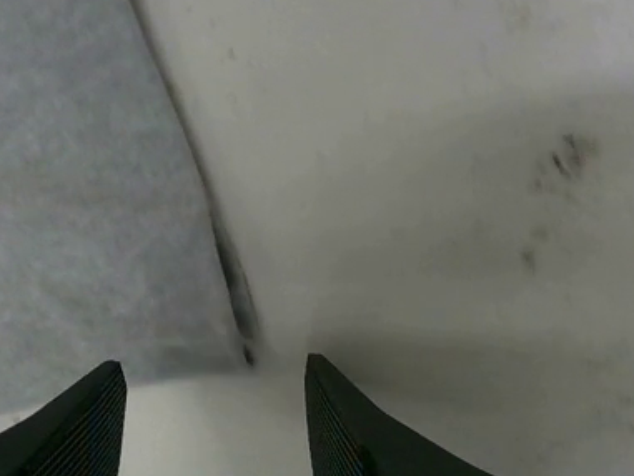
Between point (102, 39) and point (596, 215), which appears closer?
point (596, 215)

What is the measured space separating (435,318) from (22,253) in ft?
0.43

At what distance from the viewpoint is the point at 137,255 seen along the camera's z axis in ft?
0.56

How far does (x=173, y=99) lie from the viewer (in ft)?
0.50

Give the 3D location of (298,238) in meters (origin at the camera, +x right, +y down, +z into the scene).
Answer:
(-0.004, 0.000, 0.145)

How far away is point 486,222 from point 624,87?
0.100 ft

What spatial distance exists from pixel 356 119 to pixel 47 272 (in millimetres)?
112

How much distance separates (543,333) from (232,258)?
0.230ft

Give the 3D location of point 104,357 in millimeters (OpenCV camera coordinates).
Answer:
(-63, 35, 187)

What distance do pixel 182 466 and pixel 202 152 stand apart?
0.300ft

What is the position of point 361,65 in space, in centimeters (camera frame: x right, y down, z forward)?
(0.8, -3.3, 13.0)

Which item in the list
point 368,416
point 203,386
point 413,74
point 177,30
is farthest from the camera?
point 203,386

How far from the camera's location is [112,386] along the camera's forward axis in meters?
0.13

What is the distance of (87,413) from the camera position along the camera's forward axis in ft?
0.35

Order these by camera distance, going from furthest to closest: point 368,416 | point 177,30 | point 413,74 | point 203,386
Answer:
point 203,386 → point 177,30 → point 413,74 → point 368,416

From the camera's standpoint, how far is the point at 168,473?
0.19 metres

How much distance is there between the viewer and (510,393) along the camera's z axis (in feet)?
0.43

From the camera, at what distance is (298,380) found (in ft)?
0.51

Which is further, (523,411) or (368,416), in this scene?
(523,411)

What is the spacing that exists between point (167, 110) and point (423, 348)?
8.0 cm

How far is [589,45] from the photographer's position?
11.1 cm

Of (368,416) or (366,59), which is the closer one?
(368,416)

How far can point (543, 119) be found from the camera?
0.12 meters
